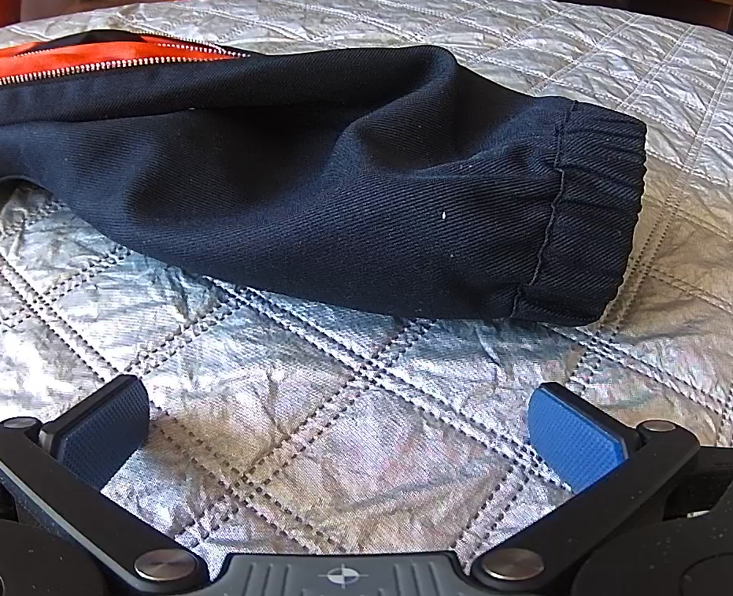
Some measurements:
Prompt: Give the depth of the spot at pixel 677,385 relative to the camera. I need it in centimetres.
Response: ~14.8 cm

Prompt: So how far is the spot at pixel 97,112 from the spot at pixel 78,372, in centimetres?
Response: ~8.8 cm

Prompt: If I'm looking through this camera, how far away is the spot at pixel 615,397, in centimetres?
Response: ~14.5 cm

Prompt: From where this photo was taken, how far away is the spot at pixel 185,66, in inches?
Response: ~7.0 in

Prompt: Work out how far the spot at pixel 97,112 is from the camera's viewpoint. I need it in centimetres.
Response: ~17.4 cm

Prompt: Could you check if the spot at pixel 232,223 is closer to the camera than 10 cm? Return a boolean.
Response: false

